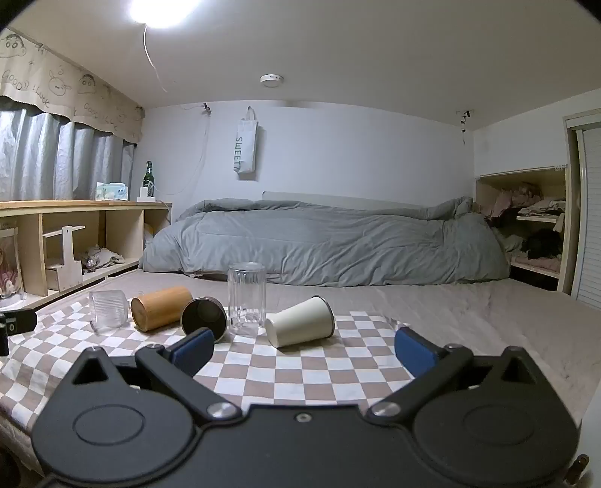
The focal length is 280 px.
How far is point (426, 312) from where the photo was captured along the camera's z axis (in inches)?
34.66

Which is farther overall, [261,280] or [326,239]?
[326,239]

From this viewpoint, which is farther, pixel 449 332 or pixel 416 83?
pixel 416 83

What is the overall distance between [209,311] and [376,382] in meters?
0.299

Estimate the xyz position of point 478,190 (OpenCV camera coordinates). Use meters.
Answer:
(1.182, -0.486, 1.621)

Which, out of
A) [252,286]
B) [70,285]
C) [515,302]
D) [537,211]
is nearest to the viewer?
[252,286]

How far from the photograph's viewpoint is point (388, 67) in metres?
1.023

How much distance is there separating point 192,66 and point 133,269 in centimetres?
101.9

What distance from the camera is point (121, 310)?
0.471 m

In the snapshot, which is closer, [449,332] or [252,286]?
[252,286]

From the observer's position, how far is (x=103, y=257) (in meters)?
0.982

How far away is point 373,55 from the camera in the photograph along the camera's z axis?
936mm

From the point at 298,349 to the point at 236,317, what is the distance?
13.2 centimetres

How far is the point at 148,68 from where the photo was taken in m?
0.947

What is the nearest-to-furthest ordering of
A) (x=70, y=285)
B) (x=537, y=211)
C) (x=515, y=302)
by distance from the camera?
(x=70, y=285) → (x=515, y=302) → (x=537, y=211)

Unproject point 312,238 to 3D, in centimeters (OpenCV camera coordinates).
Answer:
(2.6, -10.2, 130.4)

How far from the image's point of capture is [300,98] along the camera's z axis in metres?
1.463

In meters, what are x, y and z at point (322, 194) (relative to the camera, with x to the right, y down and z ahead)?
(0.091, -0.387, 1.599)

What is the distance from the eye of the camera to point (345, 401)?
12.90 inches

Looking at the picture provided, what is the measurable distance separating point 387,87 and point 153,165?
57.00 inches

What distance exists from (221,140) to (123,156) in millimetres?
638

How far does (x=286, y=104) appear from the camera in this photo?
4.905ft

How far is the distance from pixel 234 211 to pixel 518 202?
172.4 cm
